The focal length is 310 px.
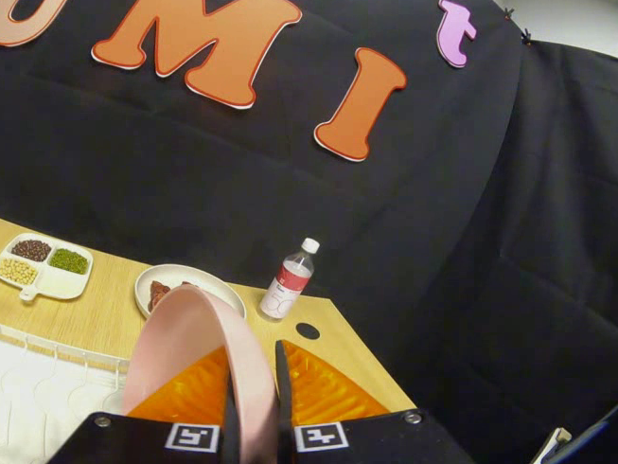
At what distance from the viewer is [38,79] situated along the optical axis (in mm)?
345

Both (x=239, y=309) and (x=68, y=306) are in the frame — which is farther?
(x=239, y=309)

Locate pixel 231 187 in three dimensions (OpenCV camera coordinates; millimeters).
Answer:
(-154, -104, 601)

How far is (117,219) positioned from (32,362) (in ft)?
1.326

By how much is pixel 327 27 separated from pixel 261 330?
699 millimetres

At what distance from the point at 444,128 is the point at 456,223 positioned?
0.312 meters

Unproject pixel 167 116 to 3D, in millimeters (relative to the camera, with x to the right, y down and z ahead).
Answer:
(-254, -247, 492)

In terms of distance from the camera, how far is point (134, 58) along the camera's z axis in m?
0.414

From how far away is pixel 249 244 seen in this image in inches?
26.49

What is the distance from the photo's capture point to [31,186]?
0.433 metres

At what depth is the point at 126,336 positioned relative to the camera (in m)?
0.337

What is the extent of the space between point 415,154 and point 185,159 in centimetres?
54.7

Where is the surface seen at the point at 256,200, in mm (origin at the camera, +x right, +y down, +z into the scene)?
(-107, -75, 634)

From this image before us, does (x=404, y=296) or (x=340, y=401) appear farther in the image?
(x=404, y=296)

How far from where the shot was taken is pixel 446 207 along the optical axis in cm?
81.4

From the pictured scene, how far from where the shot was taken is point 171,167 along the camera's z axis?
53.9 cm

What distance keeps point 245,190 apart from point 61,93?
1.460 feet

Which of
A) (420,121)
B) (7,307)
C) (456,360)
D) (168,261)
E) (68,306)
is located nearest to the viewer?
(7,307)

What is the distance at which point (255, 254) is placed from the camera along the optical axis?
0.688m

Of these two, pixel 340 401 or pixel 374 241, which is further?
pixel 374 241

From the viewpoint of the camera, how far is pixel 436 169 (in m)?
0.766

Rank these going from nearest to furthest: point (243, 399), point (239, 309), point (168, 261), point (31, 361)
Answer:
point (243, 399) → point (31, 361) → point (239, 309) → point (168, 261)

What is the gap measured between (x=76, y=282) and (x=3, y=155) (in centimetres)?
37.9
